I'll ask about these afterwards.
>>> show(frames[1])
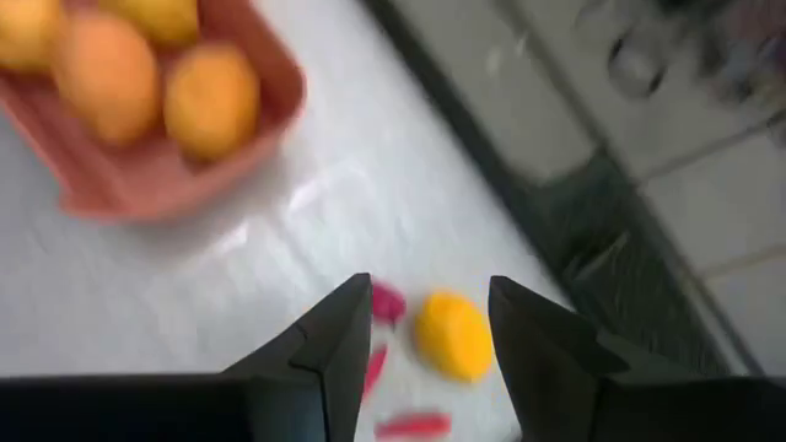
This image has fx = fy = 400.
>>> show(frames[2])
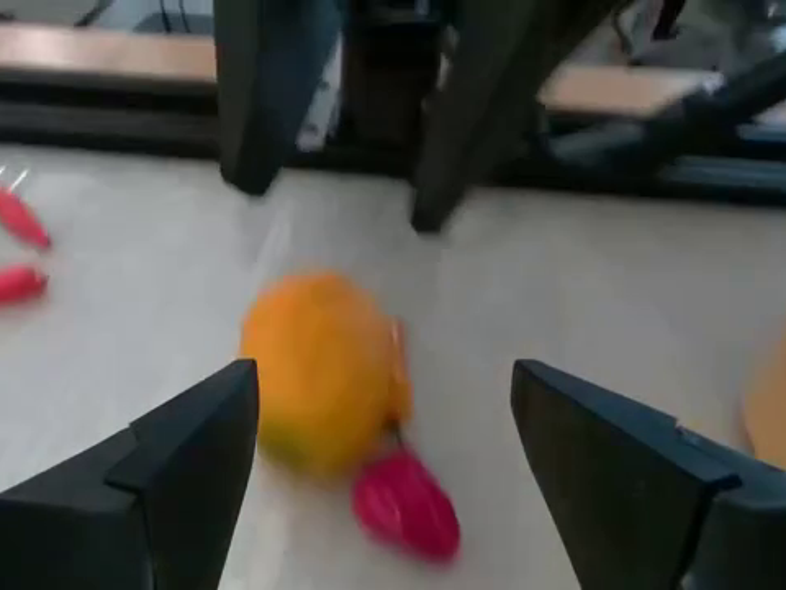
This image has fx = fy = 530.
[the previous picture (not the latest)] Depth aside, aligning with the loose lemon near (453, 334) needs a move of 3 centimeters to the right and 11 centimeters down.
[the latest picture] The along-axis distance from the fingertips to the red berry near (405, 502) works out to 4 centimeters.
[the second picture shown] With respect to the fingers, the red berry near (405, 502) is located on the right.
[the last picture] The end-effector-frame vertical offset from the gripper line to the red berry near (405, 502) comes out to 6 centimeters down.
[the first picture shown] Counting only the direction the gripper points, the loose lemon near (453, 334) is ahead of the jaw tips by 13 centimeters.
